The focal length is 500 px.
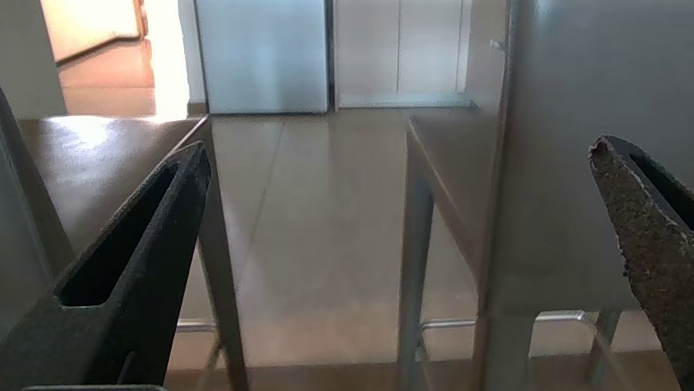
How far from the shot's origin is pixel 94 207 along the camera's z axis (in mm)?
471

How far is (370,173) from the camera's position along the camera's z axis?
1.85 m

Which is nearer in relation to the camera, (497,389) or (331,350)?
(497,389)

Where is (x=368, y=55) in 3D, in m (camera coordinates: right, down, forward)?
(0.106, -0.704, 2.480)

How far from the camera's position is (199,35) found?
2324 millimetres

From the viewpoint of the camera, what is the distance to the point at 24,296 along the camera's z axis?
13.62 inches

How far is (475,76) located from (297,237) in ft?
4.56

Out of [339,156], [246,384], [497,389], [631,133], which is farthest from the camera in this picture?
[339,156]

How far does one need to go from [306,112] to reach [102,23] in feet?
8.93

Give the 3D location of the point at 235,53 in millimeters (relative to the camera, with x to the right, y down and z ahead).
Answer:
(-534, -675, 2358)

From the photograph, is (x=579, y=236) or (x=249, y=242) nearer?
(x=579, y=236)

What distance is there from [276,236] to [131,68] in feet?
8.08

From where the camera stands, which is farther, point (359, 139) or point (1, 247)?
point (359, 139)

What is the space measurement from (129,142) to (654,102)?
55.5 centimetres

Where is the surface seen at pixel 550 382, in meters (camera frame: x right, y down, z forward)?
(0.399, 0.366, 0.974)

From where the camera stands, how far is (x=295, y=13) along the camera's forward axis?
228.3cm

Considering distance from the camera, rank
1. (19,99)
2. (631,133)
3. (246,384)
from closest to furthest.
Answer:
(631,133) → (246,384) → (19,99)

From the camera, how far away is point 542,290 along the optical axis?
14.41 inches

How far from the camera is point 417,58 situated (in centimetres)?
249.0

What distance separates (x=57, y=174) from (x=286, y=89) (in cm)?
197.7

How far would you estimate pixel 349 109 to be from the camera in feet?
8.41

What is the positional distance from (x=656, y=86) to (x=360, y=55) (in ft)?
7.46

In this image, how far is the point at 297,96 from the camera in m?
2.46
